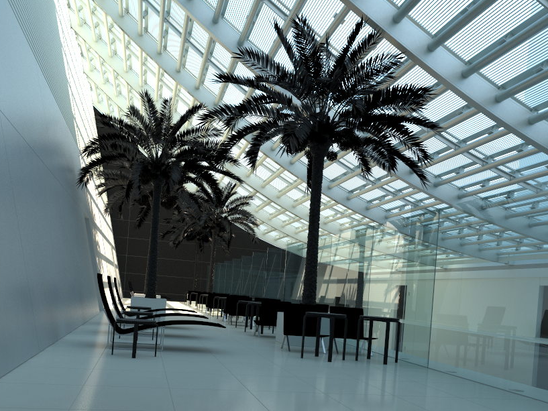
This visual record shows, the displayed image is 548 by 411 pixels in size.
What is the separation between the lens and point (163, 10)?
20.7m

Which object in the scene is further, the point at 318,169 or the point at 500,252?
the point at 318,169

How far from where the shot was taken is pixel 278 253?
20.6 m

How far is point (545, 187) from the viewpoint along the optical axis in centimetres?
713

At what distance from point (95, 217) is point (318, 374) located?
18983 mm

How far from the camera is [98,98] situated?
4084 centimetres

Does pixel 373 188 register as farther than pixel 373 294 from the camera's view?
Yes

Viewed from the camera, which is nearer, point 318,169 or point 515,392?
point 515,392

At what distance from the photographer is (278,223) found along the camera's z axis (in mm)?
37043

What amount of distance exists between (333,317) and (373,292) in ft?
9.40

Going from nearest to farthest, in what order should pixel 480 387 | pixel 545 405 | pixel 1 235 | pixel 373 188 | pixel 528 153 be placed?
1. pixel 545 405
2. pixel 1 235
3. pixel 480 387
4. pixel 528 153
5. pixel 373 188

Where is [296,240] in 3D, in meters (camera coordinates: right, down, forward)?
(1.53, 2.41, 40.40)

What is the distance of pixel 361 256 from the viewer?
484 inches

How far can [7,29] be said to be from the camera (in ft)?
33.1

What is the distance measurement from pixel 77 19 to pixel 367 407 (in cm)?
2795

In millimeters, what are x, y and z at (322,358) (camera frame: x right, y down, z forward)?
(831, 2580, 9658)

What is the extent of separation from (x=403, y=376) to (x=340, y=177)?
16.2 meters

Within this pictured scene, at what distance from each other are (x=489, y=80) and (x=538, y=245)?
7416 millimetres

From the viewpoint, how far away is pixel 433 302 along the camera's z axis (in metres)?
9.42

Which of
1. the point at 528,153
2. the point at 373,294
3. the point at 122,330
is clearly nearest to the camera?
the point at 122,330

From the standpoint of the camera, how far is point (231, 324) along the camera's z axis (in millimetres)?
17465

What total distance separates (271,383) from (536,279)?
11.3ft

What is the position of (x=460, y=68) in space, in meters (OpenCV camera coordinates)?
(4.09, -2.95, 13.32)
